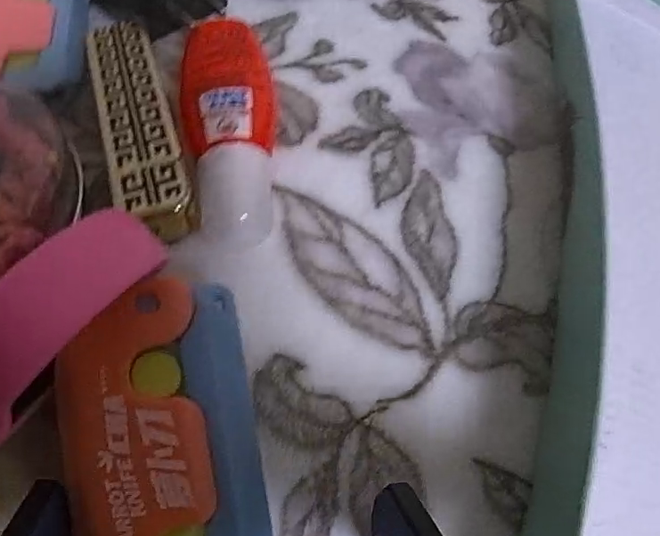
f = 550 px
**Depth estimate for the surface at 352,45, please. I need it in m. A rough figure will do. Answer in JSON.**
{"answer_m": 0.18}

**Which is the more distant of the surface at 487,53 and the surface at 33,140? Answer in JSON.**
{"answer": "surface at 487,53"}

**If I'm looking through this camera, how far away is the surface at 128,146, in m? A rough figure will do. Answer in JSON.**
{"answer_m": 0.14}

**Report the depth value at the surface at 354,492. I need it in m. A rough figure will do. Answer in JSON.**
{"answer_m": 0.12}

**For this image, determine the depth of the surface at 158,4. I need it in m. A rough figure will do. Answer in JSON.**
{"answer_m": 0.16}

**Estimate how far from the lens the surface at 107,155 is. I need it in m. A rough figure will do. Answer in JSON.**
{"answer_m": 0.13}

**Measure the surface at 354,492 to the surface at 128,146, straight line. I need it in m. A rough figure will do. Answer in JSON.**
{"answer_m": 0.10}

